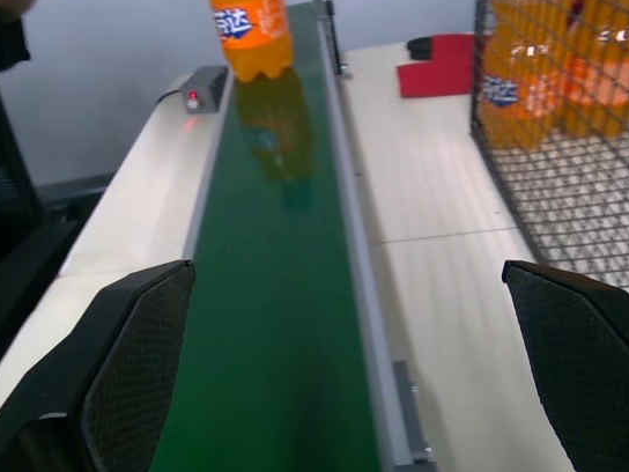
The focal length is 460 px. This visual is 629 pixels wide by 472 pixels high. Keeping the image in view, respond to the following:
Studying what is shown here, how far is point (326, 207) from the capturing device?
0.243m

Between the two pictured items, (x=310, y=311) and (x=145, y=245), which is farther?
(x=145, y=245)

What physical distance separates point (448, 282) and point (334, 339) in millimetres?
132

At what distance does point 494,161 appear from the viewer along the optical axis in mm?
366

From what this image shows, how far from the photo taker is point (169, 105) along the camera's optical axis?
60.5 centimetres

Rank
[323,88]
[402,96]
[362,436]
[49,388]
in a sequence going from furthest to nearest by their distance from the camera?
1. [402,96]
2. [323,88]
3. [362,436]
4. [49,388]

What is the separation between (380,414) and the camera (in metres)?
0.150

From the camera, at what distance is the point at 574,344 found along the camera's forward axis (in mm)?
77

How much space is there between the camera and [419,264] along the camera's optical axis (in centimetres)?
30.2

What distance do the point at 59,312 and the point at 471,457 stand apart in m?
0.301

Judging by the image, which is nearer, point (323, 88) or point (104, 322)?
point (104, 322)

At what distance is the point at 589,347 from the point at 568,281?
0.013m

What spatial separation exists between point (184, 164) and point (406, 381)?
37.8 cm

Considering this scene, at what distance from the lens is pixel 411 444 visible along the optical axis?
142 millimetres

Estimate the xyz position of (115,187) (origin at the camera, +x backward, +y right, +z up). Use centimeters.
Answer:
(-47.7, -20.8, 5.0)

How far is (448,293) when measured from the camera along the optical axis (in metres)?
0.279

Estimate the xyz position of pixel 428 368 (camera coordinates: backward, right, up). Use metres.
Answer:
(-0.240, 0.059, -0.069)

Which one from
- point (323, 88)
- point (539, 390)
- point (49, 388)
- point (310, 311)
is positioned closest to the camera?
point (49, 388)

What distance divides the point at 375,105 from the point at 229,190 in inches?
10.44

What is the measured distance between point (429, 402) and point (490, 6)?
27.6 centimetres

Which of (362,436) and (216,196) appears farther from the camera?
(216,196)

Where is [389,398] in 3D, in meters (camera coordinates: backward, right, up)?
(-0.155, 0.025, -0.055)

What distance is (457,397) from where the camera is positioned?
226mm
